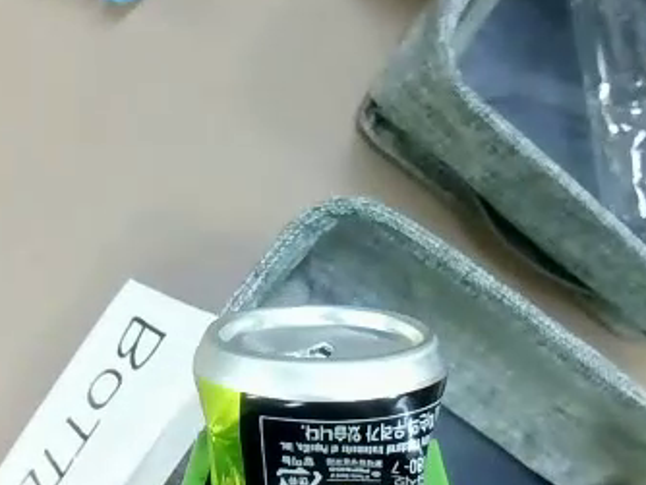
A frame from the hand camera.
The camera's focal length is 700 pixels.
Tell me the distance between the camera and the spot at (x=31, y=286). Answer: It's roughly 33.0cm from the lens.
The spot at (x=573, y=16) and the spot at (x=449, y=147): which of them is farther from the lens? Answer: The farther one is the spot at (x=573, y=16).
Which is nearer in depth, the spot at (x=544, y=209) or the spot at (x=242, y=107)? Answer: I'd say the spot at (x=544, y=209).
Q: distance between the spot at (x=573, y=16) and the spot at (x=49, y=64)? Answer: That's roughly 32.7cm.
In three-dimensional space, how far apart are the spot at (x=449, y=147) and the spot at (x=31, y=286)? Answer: Somewhere around 21.8cm.
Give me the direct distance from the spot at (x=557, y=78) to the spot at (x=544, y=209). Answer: About 13.5cm.
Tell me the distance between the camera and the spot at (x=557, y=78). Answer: About 41.4cm.
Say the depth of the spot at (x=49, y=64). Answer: Roughly 36.8cm.
